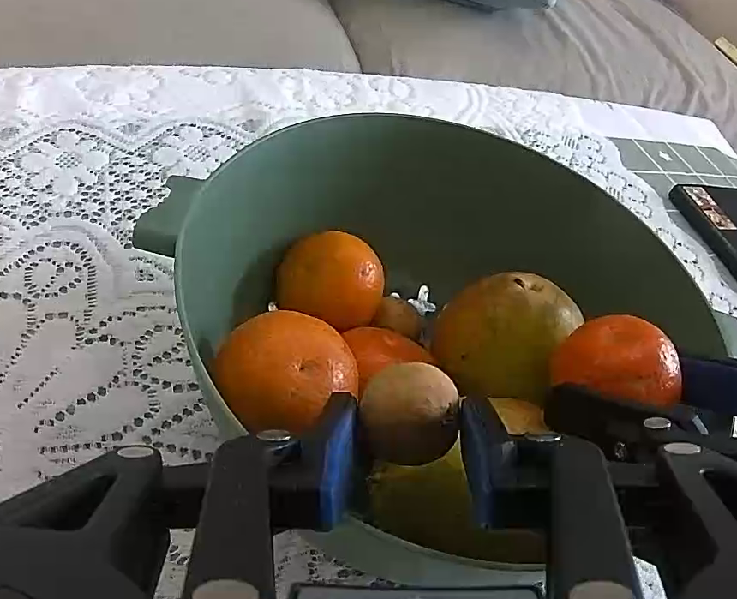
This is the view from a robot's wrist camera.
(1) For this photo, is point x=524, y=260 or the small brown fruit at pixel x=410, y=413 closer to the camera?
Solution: small brown fruit at pixel x=410, y=413
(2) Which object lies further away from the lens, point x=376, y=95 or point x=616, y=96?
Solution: point x=616, y=96
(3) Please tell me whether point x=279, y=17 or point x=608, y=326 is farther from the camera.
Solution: point x=279, y=17
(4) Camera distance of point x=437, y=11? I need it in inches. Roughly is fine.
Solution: 24
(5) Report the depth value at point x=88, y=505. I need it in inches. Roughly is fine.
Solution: 3
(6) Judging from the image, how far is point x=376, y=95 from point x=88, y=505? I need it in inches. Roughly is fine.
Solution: 16
